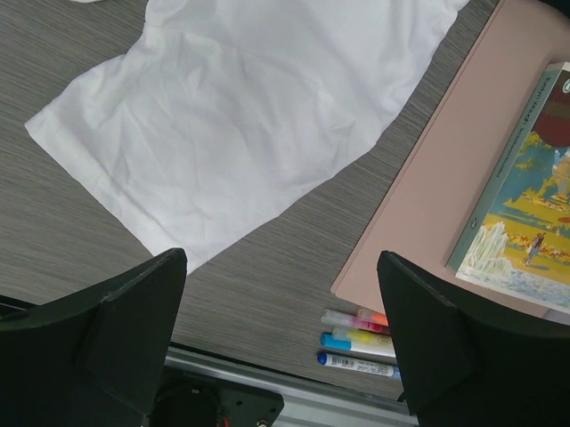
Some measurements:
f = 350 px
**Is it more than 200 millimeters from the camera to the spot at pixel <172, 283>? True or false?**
False.

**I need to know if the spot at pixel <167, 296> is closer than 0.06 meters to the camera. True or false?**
False.

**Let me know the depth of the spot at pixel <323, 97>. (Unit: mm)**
263 millimeters.

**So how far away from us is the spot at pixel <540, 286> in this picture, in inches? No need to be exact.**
13 inches.

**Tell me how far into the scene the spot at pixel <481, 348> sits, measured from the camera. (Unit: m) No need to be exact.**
0.07 meters.

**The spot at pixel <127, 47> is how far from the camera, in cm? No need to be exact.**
23 centimeters.

